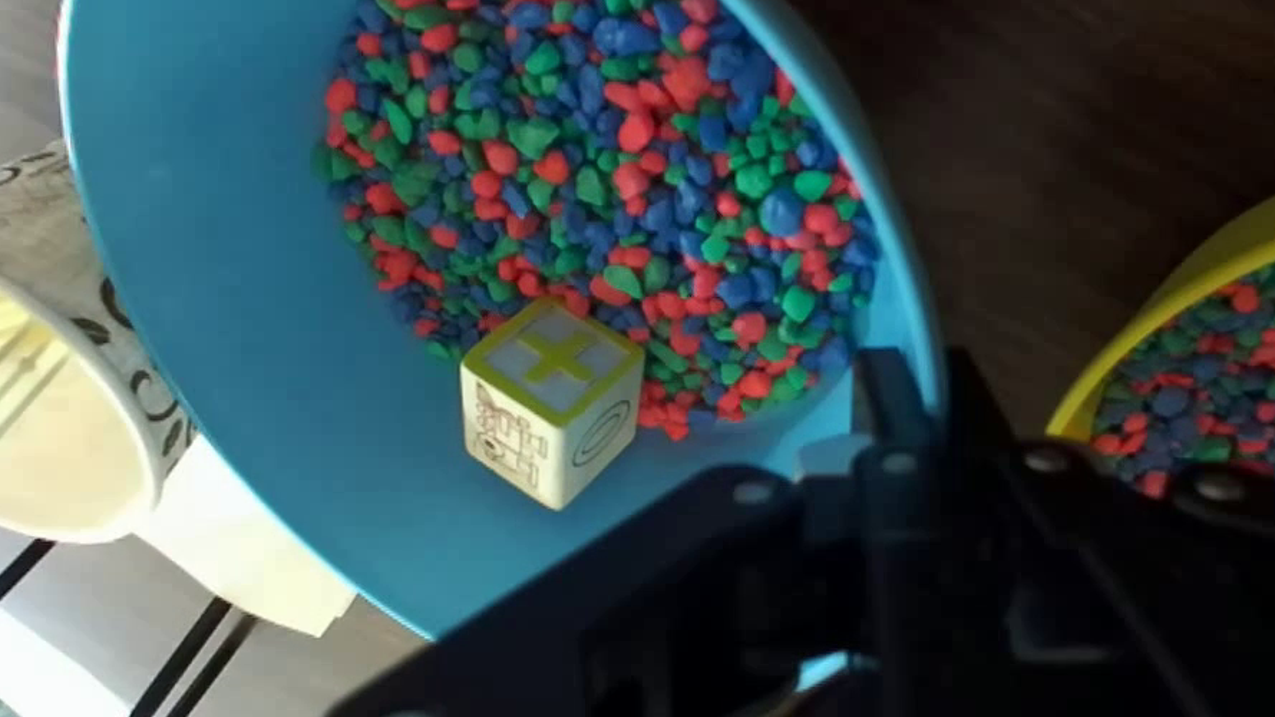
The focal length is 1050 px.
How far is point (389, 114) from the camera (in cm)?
24.2
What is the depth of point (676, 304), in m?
0.242
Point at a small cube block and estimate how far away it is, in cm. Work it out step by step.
Location: (551, 400)
Endpoints: (496, 473), (598, 326)
Span in pixels = √((598 − 496)² + (473 − 326)²) = 179 px
Real span ≈ 4.2 cm
Distance = focal length × real span ÷ span in pixels = 1050 × 4.2 ÷ 179 = 24.6 cm
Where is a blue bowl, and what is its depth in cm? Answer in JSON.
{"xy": [237, 146], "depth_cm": 23.0}
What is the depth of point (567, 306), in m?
0.252
